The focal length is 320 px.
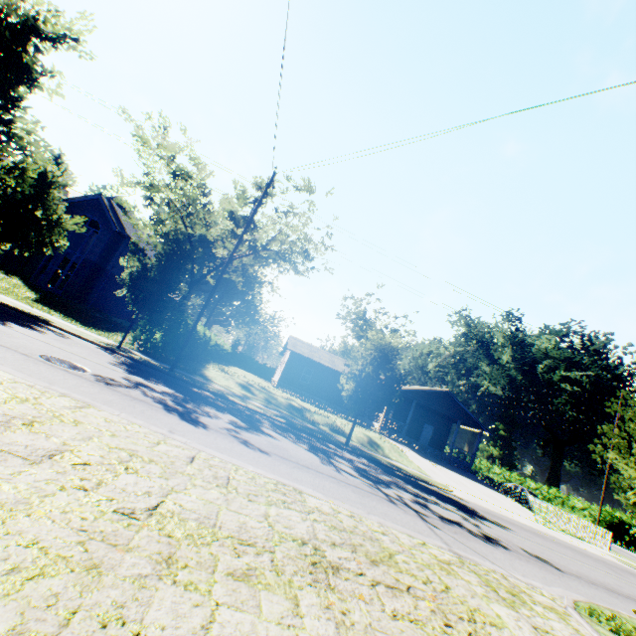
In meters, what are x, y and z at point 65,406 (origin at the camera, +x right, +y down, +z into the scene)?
(-4.04, 1.42, 5.08)

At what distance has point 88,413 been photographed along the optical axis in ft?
17.2

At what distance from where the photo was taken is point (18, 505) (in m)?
2.54

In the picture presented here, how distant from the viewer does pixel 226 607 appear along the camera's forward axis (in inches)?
93.2

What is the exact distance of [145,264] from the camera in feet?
47.9

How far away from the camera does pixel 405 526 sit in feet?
22.2

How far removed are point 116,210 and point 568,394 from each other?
253 feet

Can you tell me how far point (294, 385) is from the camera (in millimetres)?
33781

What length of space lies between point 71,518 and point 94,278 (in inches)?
1182

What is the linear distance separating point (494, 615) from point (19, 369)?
28.9ft

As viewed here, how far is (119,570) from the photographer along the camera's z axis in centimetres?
228

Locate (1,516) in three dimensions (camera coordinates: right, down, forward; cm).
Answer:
(-232, 145, 233)

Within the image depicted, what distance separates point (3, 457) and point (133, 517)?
4.66 feet

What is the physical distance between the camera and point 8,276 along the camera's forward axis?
23766 mm

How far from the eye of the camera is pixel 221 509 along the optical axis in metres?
3.95

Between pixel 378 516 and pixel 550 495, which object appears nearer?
pixel 378 516

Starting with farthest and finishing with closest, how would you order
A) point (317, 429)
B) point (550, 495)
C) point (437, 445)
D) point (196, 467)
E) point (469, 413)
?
point (550, 495), point (437, 445), point (469, 413), point (317, 429), point (196, 467)

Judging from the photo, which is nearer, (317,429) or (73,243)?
(317,429)

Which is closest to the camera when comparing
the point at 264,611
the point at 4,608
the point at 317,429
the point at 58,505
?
the point at 4,608

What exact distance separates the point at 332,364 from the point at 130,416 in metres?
29.6

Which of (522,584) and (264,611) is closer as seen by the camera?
(264,611)

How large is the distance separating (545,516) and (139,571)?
109 feet

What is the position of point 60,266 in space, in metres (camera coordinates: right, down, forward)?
(-32.74, -6.50, 40.38)
